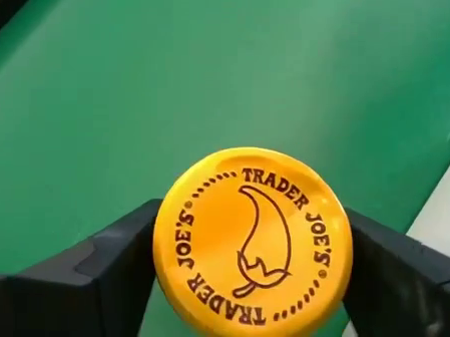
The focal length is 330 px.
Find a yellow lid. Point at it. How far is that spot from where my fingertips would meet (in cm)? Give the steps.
Where the fingertips would meet: pixel (238, 216), depth ≈ 11.0 cm
Yellow lid: pixel (251, 247), depth ≈ 7.8 cm
Ahead = object depth - fingertip depth = 7.8 - 11.0 = -3.2 cm
Right of the fingertips ≈ 0.0 cm
Down from the fingertips ≈ 0.2 cm
Total distance = √(ahead² + right² + down²) = √((-3.2)² + 0.0² + 0.2²) = 3.2 cm
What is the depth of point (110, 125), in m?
0.21
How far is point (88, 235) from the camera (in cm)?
19.0
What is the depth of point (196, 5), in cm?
23.1
